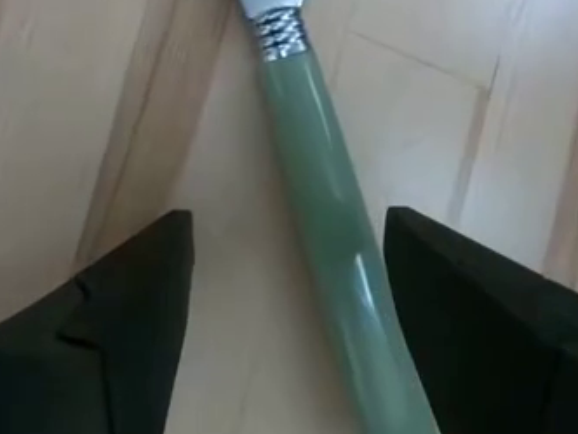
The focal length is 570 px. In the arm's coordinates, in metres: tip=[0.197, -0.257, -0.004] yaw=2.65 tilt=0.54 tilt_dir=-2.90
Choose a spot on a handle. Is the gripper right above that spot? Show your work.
Handle: at (326, 196)
Where the gripper would land: (261, 226)
Error right in the image ≈ 0.010 m
Error up in the image ≈ 0.007 m
Image right, in the arm's axes = (cos(yaw), sin(yaw)) = (cos(2.65), sin(2.65)) = (-0.882, 0.472)
Image up, in the arm's axes = (-sin(yaw), cos(yaw)) = (-0.472, -0.882)
Move = error right × image right + error up × image up = 0.010 × (-0.882, 0.472) + 0.007 × (-0.472, -0.882) = (-0.012, -0.001) m
New position = tip + move = (0.197, -0.257) + (-0.012, -0.001) = (0.185, -0.258) m
Distance to move = √((-0.012)² + (-0.001)²) = 0.012 m
Lined up (within 0.02 m)? 0.012 < 0.02, so yes
